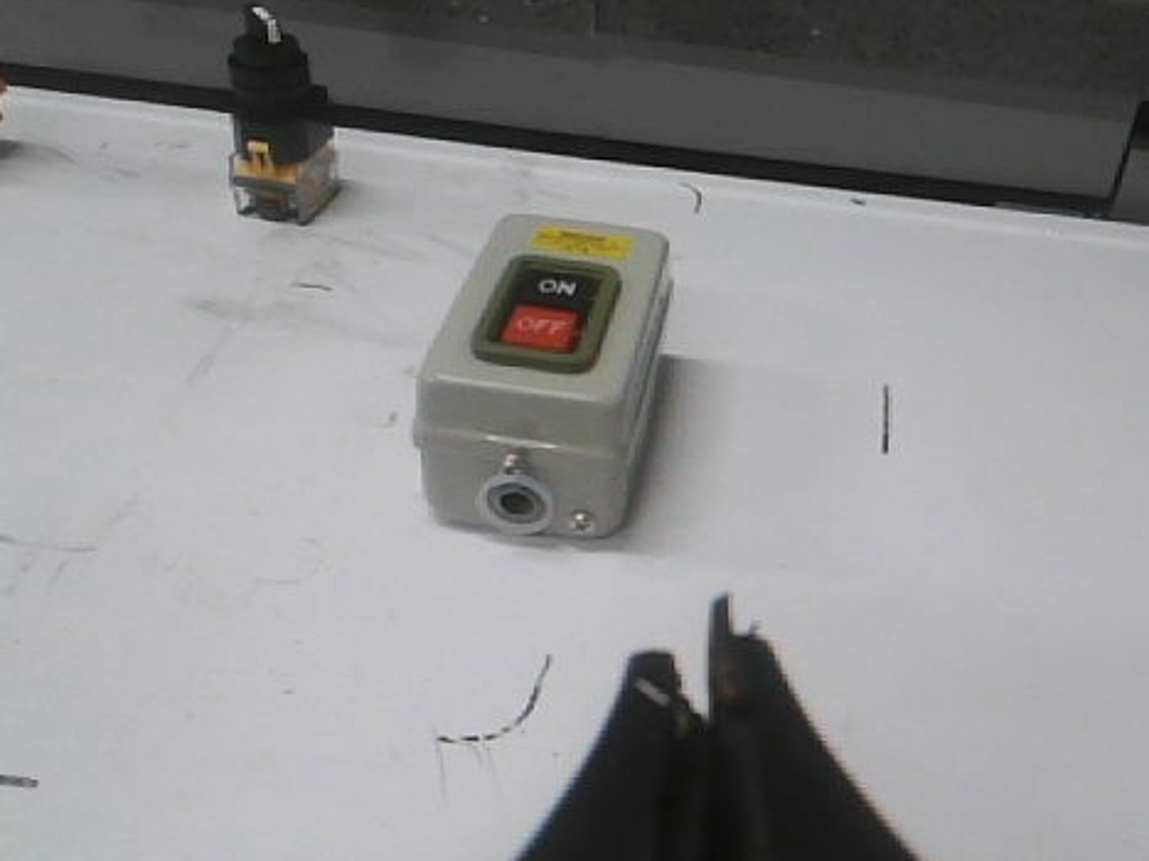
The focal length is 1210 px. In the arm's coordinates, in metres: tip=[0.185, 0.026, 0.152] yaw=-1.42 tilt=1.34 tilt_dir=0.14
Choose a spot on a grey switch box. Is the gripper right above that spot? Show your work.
Grey switch box: at (537, 375)
Going straight down, the gripper lands: below the picture
Gap right in the picture ≈ -0.038 m
Gap up in the picture ≈ 0.187 m
Picture right, in the arm's axes = (cos(yaw), sin(yaw)) = (cos(-1.42), sin(-1.42)) = (0.150, -0.989)
Picture up, in the arm's axes = (-sin(yaw), cos(yaw)) = (0.989, 0.150)
Move = gap right · picture right + gap up · picture up = -0.038 · (0.150, -0.989) + 0.187 · (0.989, 0.150) = (0.179, 0.066) m
Goal = tip + move = (0.185, 0.026) + (0.179, 0.066) = (0.364, 0.092) m
Length of the move = √(0.179² + 0.066²) = 0.191 m
Lined up (within 0.02 m)? 0.191 ≥ 0.02, so no
